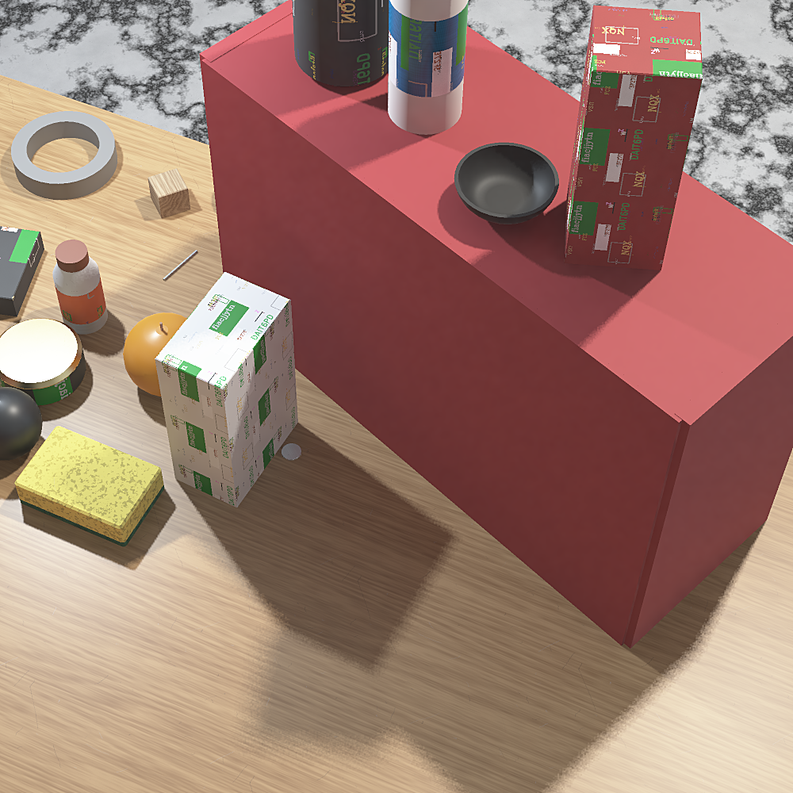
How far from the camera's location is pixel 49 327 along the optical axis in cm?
154.7

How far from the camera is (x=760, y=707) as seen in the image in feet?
4.455

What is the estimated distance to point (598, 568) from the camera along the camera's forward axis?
1343 mm

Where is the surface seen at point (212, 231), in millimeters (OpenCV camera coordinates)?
(-188, -170, 1672)

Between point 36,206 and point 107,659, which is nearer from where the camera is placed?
point 107,659

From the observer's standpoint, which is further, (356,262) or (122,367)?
(122,367)

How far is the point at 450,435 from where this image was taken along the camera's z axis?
1.403m

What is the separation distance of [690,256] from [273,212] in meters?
0.381

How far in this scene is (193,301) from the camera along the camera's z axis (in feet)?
5.299

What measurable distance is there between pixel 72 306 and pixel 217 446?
253mm

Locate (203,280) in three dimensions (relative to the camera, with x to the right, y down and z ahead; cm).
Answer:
(-19.3, -11.6, 163.2)

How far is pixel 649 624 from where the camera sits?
4.546 feet

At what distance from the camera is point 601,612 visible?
1.383 metres

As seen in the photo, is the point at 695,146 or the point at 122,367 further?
the point at 695,146

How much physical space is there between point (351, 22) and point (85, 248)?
1.290 feet

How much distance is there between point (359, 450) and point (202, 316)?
0.222m

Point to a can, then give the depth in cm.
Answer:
(42, 359), 152.4 cm

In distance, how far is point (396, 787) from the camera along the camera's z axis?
4.301 ft
